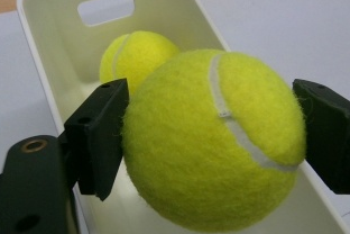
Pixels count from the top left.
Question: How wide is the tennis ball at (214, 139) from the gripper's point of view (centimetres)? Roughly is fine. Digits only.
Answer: 6

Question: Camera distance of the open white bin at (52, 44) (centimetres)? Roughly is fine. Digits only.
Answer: 16

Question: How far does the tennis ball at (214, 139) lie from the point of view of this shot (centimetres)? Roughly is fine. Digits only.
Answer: 7

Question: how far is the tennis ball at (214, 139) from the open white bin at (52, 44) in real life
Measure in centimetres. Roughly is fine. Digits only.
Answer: 15

